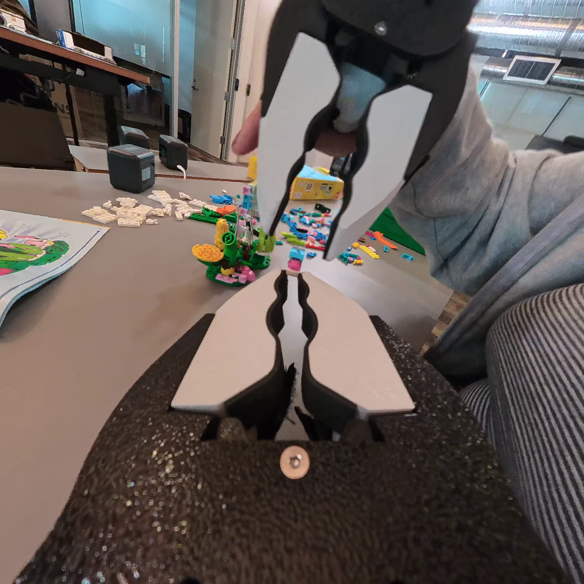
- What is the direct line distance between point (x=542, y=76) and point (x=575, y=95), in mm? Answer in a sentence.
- Point (x=575, y=95) lies at a distance from point (x=542, y=76) of about 791 mm.
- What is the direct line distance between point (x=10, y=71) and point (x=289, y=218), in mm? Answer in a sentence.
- Point (x=289, y=218) lies at a distance from point (x=10, y=71) of about 1609 mm.
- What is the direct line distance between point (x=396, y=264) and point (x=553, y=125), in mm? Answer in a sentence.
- Point (x=553, y=125) lies at a distance from point (x=396, y=264) of about 7217 mm.
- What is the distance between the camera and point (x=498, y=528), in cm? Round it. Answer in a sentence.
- Relative to the camera, point (x=498, y=528) sits at a depth of 4 cm.
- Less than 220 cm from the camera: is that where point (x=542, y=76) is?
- No.
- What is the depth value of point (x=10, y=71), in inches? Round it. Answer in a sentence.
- From the viewpoint of this photo, point (x=10, y=71) is 43 in away.
